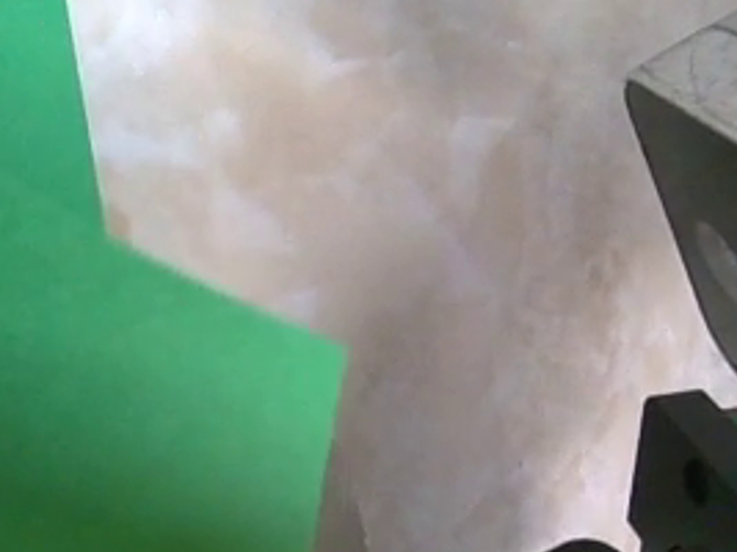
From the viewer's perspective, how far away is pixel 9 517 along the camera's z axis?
0.074 metres

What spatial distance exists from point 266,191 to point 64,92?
33mm

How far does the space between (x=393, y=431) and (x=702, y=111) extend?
0.071m

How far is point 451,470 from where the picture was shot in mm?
178

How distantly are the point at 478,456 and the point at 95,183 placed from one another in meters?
0.101

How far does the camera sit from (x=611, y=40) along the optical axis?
22.2 cm

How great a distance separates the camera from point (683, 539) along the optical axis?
0.152 metres

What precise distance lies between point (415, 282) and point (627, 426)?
0.365 ft

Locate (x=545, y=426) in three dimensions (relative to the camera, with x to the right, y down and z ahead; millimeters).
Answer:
(34, 29, 210)

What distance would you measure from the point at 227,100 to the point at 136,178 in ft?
0.056

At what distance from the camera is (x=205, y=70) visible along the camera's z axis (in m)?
0.118

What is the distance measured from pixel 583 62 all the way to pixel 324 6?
88mm

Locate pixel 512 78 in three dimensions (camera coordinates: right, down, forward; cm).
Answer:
(2.3, -3.2, 18.4)

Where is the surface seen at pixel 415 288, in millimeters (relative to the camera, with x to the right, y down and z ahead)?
(7, 2, 162)

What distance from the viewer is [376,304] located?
0.502 feet

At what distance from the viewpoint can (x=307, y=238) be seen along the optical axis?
0.138 meters

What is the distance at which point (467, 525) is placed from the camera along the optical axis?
18.5cm

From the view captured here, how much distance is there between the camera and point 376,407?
0.155 meters
